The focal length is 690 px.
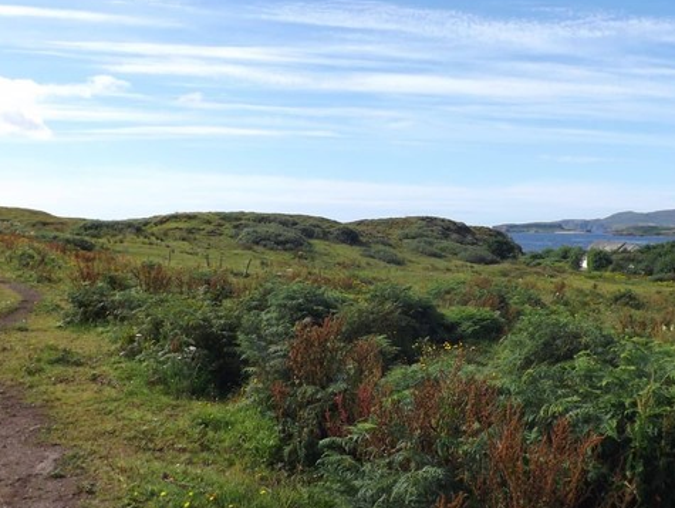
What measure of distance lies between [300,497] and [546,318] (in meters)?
4.99

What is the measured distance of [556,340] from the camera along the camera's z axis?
9398 millimetres

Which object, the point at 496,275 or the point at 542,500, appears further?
the point at 496,275

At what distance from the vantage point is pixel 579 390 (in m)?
6.39

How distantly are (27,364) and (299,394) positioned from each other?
5.48m

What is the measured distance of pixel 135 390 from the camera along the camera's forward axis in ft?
35.3

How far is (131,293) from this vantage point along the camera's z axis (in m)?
16.0

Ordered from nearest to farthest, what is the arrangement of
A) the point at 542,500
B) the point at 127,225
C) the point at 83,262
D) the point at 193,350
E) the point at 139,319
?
the point at 542,500
the point at 193,350
the point at 139,319
the point at 83,262
the point at 127,225

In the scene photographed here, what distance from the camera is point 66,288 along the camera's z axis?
67.4ft

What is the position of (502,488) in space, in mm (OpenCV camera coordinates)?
(1294, 1839, 5313)

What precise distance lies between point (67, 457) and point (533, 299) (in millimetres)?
15937

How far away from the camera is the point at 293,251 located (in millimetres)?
46523

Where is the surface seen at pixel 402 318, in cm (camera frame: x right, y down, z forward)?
(137, 133, 1421)

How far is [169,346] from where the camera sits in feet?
39.0

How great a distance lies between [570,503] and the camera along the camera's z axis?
16.4 ft

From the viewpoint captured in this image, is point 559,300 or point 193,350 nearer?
point 193,350

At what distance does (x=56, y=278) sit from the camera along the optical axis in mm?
22553

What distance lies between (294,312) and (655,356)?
719 cm

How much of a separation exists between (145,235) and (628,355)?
44861 millimetres

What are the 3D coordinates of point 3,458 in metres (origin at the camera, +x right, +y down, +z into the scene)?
(-3.68, 2.28, 8.12)

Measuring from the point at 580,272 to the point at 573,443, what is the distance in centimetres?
5856

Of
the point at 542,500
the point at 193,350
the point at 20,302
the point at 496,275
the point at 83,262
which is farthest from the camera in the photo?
the point at 496,275

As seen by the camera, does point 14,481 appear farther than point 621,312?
No
